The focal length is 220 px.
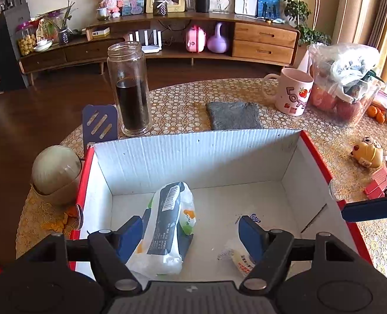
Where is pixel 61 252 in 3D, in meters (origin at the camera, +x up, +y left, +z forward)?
(-0.036, 0.051, 0.068)

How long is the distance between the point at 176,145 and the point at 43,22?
82.54 inches

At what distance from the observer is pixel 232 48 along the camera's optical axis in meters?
1.504

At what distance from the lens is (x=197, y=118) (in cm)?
45.4

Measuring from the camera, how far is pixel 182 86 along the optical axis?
55.8 centimetres

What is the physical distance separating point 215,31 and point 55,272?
1733mm

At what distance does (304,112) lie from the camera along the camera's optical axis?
0.491 metres

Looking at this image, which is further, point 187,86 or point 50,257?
point 187,86

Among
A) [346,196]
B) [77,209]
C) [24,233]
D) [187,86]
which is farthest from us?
[187,86]

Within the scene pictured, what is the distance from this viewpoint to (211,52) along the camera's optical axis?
160.3 cm

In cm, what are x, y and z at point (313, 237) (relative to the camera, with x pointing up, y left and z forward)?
(-10.2, -15.4, 23.9)

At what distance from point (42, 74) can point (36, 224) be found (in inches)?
85.76

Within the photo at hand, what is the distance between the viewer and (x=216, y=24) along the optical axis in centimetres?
142.7

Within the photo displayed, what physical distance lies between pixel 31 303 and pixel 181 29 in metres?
1.986

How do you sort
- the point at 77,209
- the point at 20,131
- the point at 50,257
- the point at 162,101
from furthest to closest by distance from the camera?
the point at 20,131 > the point at 162,101 > the point at 77,209 > the point at 50,257

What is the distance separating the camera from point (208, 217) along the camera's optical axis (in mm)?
292

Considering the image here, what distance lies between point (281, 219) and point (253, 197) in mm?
53

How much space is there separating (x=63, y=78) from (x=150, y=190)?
1.987 m

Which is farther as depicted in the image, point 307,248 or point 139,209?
point 139,209

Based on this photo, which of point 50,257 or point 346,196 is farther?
point 346,196

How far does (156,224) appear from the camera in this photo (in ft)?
0.704

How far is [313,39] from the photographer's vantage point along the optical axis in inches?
53.07

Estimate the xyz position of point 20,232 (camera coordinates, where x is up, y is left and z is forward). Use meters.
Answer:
(-0.118, 0.279, 0.258)
